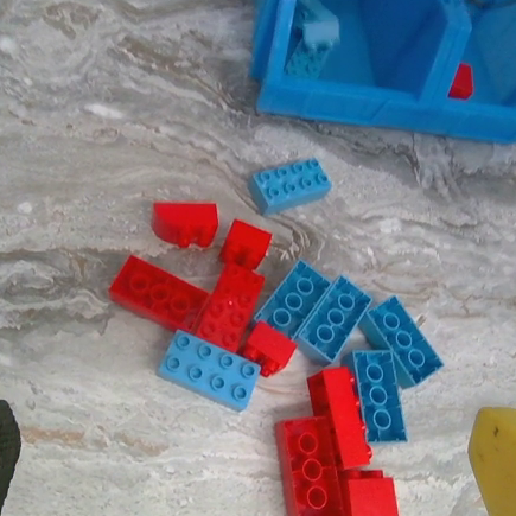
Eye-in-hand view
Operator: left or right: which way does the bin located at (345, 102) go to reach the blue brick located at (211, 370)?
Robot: Left
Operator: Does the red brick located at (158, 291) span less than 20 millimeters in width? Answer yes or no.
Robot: No
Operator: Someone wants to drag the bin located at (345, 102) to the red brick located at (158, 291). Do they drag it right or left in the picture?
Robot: Left
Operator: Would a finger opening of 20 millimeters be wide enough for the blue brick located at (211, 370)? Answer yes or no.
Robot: No
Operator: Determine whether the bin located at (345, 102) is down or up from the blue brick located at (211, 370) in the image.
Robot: Up
